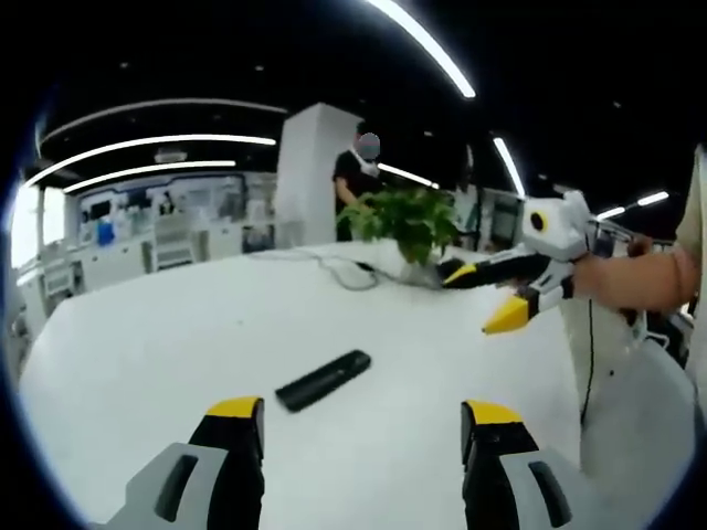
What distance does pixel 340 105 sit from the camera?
276.3 centimetres

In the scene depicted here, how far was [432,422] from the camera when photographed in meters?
0.234

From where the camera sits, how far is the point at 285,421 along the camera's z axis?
0.220 m

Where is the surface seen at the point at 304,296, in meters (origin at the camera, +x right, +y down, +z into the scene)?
(-0.150, 0.029, 0.562)

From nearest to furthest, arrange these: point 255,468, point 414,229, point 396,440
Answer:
point 255,468, point 396,440, point 414,229

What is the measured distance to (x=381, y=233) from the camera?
66.7cm

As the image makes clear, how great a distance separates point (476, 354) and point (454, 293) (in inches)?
13.27

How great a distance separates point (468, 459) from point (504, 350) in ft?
1.320

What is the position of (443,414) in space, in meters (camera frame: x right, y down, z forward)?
(0.097, 0.161, 0.246)

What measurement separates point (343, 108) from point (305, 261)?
126.58 inches

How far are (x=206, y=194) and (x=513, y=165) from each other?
4.866 m

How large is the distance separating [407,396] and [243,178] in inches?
151.44

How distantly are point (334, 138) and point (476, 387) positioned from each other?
11.048ft

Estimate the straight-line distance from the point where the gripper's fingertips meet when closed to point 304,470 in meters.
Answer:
0.143

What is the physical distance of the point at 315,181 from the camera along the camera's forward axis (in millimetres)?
2817

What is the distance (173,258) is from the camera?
178.9 centimetres

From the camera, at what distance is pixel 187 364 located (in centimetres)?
26.5

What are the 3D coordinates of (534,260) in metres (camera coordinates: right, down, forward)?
(0.210, -0.031, 0.235)

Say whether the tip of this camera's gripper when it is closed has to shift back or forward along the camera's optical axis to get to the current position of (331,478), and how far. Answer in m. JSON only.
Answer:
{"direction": "forward", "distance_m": 0.036}

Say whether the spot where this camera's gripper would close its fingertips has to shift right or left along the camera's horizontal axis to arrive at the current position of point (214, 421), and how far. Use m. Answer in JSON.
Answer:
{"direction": "left", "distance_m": 0.060}

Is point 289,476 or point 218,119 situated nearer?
point 289,476

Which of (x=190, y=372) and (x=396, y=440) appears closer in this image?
(x=396, y=440)

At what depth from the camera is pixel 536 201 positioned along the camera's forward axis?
209mm

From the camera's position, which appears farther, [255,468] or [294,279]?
[294,279]

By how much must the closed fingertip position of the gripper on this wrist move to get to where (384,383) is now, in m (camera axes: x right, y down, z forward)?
(0.030, 0.085, 0.176)

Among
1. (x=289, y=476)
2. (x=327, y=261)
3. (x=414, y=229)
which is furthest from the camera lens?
(x=327, y=261)

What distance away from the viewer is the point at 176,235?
1787mm
